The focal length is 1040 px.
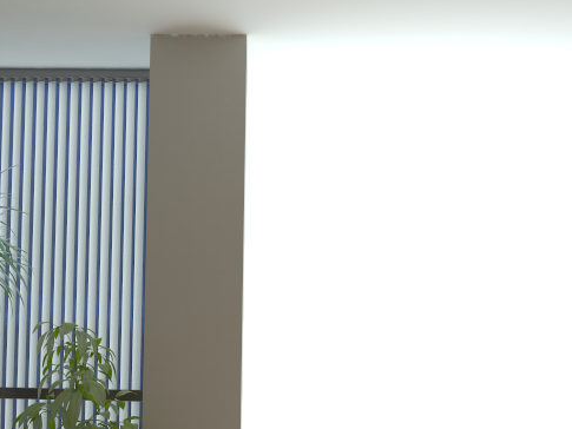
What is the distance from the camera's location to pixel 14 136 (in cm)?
741

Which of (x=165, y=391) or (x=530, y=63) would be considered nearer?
(x=165, y=391)

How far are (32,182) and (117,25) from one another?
5.29 ft

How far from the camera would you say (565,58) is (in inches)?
280

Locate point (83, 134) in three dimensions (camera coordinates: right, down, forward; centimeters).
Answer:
(-146, -57, 741)

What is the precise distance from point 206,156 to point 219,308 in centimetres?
94

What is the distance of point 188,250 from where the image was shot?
20.9ft

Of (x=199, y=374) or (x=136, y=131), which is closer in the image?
(x=199, y=374)

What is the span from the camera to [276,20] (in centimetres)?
627

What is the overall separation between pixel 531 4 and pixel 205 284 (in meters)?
2.47

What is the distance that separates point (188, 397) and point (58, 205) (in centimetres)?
191

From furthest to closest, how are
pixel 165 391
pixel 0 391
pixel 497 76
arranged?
1. pixel 497 76
2. pixel 0 391
3. pixel 165 391

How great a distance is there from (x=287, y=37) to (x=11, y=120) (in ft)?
7.24

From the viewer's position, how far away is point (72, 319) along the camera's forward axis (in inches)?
287

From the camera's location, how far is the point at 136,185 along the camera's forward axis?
740cm

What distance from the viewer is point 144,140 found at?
24.3ft

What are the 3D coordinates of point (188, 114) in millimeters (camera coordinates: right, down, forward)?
(-612, -617, 6477)

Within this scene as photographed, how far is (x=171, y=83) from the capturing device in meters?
6.50

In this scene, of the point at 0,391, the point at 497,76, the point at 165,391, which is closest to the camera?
the point at 165,391

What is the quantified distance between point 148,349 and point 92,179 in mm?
1625

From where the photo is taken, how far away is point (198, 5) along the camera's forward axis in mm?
5975

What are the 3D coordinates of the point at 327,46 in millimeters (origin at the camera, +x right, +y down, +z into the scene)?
(259, -1078, 6816)

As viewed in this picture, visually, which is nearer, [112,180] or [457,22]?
[457,22]
